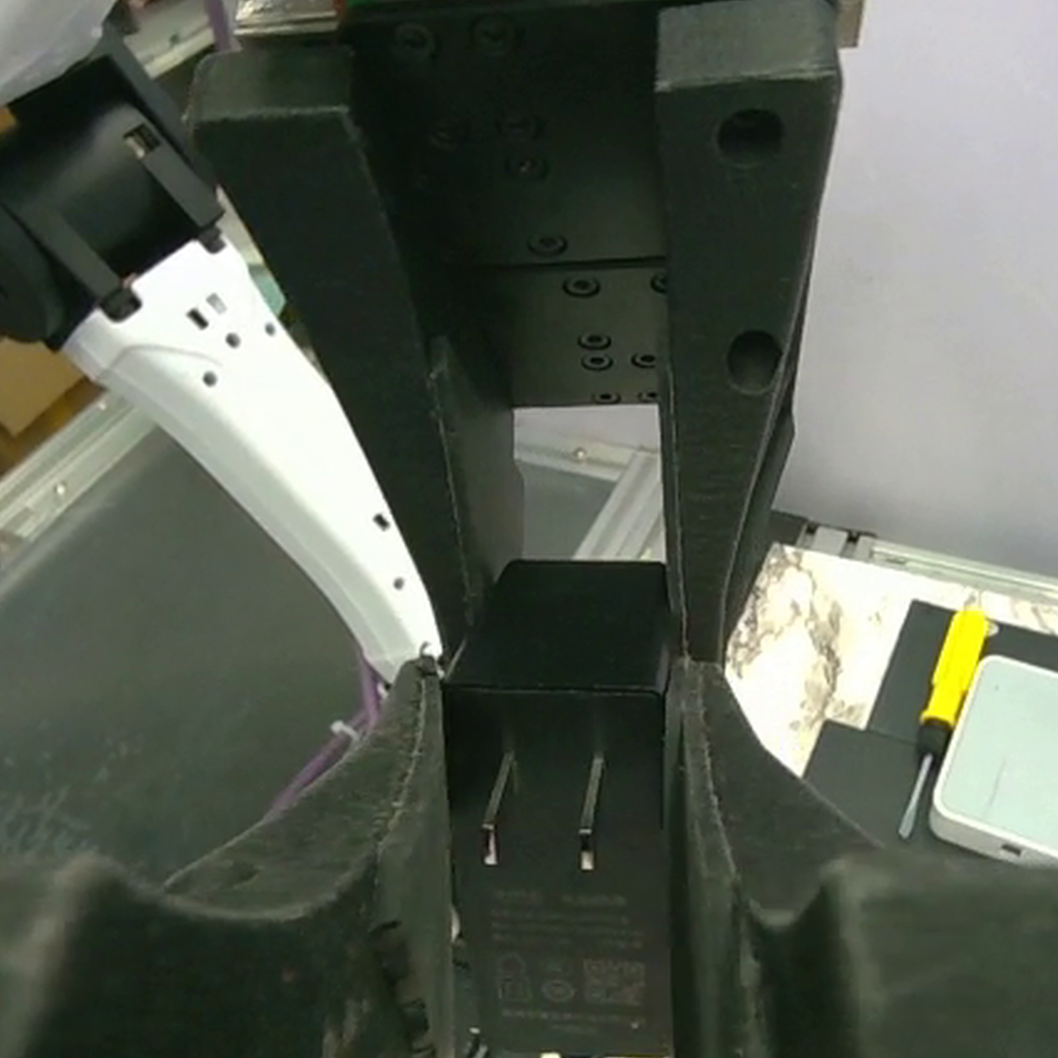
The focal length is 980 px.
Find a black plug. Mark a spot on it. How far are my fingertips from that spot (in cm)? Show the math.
Where the fingertips would meet: at (590, 686), depth ≈ 14.9 cm
Black plug: at (557, 676), depth ≈ 13.6 cm
Ahead = object depth - fingertip depth = 13.6 - 14.9 = -1.3 cm
Right of the fingertips ≈ -0.4 cm
Down from the fingertips ≈ -0.3 cm
Total distance = √(ahead² + right² + down²) = √((-1.3)² + (-0.4)² + (-0.3)²) = 1.4 cm
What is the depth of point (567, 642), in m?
0.15
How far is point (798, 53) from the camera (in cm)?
10.8
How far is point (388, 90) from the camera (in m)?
0.12
